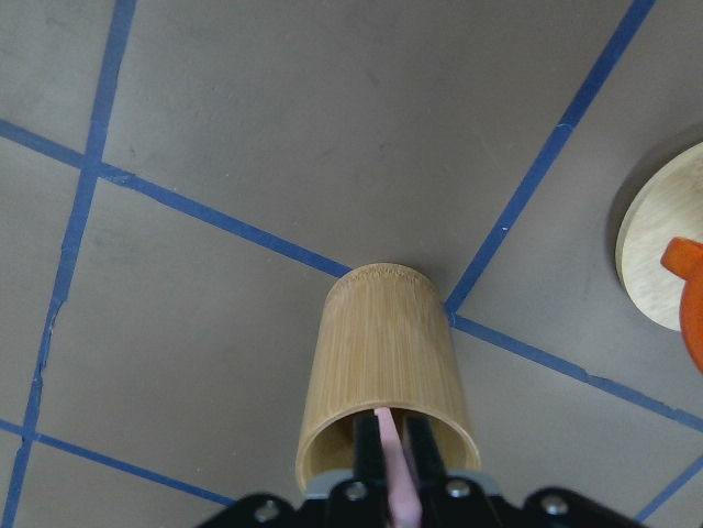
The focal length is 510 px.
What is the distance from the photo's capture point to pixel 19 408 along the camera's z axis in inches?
15.31

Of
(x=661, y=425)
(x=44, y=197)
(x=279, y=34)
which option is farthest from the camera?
(x=661, y=425)

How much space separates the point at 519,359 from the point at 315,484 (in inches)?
10.07

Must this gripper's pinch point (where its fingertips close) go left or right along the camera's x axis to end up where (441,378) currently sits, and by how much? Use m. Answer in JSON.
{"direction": "right", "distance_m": 0.028}

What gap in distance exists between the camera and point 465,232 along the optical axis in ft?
1.017

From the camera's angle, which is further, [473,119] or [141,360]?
[141,360]

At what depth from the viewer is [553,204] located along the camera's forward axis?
0.982 feet

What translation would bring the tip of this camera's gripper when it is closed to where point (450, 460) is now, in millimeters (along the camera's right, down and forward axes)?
(35, 37, 86)

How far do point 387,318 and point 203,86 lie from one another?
16.0 cm

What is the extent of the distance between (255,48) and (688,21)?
0.220m

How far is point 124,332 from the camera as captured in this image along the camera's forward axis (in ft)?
1.159

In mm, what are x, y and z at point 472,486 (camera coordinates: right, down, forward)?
(27, 50, 114)

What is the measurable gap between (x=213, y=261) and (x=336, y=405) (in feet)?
0.491

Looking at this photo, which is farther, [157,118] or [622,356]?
[622,356]

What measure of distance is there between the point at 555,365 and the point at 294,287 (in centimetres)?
18.5

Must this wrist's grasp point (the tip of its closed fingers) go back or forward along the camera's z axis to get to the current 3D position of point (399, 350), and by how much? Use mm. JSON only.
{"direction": "forward", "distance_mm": 81}

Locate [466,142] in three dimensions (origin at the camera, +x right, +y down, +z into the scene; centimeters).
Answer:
(6.3, -6.8, 28.6)

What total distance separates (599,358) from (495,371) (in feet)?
0.227

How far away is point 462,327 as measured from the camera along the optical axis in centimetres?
33.9

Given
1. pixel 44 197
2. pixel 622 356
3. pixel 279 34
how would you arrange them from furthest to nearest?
pixel 622 356
pixel 44 197
pixel 279 34

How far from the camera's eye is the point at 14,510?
0.441 meters

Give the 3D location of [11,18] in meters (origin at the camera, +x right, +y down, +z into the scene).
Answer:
(-0.180, -0.129, 0.266)

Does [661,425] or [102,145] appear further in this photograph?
[661,425]

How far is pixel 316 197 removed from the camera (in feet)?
0.996

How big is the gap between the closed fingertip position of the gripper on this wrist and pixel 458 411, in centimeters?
7.1

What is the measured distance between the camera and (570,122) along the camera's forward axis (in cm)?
27.9

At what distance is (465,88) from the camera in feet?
0.895
